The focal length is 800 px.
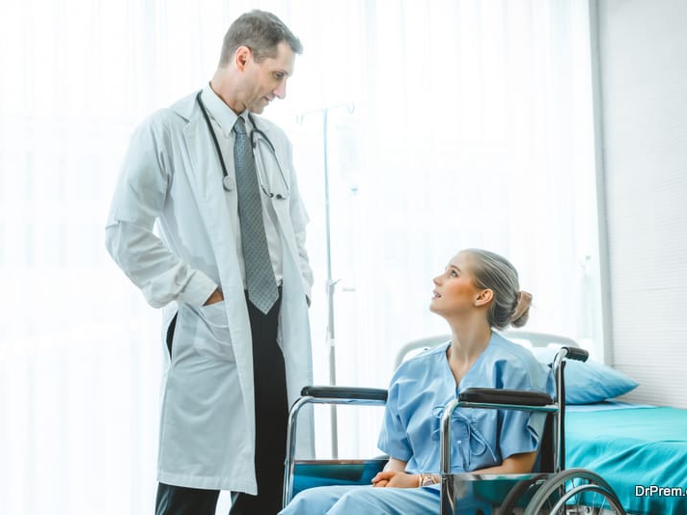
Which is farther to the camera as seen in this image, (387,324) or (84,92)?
(387,324)

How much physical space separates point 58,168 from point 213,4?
890 millimetres

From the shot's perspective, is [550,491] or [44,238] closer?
[550,491]

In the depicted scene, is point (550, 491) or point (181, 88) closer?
point (550, 491)

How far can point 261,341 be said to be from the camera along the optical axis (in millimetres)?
1924

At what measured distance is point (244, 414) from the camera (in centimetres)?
186

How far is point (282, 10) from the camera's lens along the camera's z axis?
10.6 feet

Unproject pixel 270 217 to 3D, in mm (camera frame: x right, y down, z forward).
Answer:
(-186, -102, 2045)

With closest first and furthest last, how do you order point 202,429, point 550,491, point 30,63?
1. point 550,491
2. point 202,429
3. point 30,63

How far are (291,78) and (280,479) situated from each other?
1825 millimetres

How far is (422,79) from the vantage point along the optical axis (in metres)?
3.58

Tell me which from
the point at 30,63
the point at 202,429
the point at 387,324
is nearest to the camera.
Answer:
the point at 202,429

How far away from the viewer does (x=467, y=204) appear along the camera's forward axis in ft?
12.0

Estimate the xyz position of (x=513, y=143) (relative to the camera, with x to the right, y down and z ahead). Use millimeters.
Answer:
(808, -542, 3799)

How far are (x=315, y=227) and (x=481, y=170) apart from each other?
36.7 inches

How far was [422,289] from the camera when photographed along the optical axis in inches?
137

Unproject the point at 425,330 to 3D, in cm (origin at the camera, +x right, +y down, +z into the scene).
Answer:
(35, 32, 349)

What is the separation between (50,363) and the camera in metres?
2.69

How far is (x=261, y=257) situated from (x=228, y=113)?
0.38 metres

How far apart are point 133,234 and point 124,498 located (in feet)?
4.44

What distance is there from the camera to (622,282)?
3.79 metres

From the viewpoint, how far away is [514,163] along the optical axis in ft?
12.4

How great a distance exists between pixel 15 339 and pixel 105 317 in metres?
0.30
